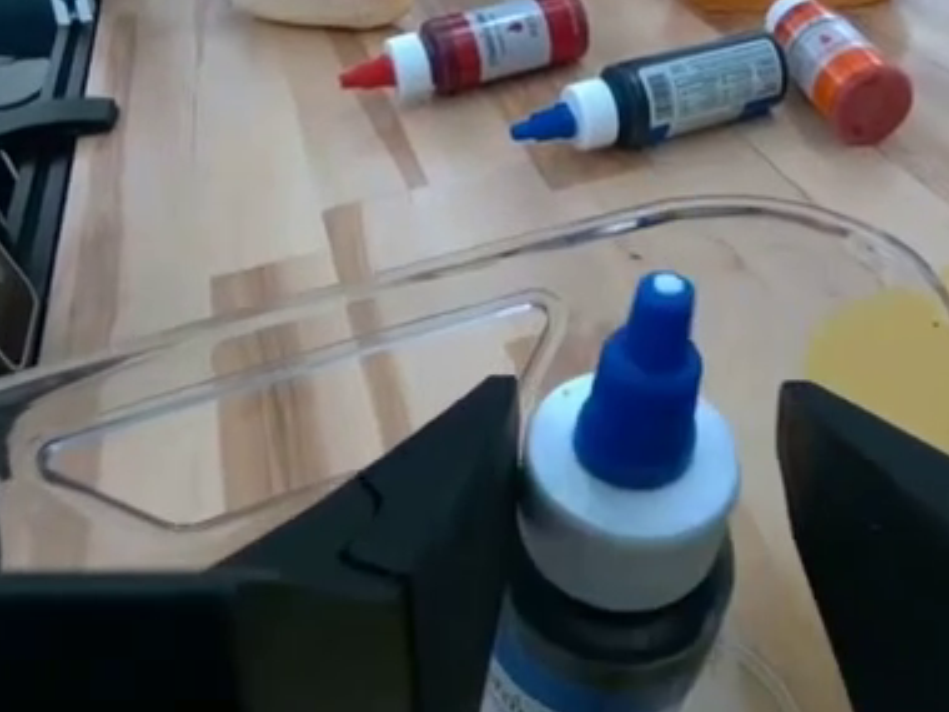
### Estimate depth: the blue cap at 638,415.
1) 170 mm
2) 86 mm
2) 86 mm

### To grasp the blue cap at 638,415, what opening width is needed?
1) 22 mm
2) 11 mm
3) 46 mm
2) 11 mm

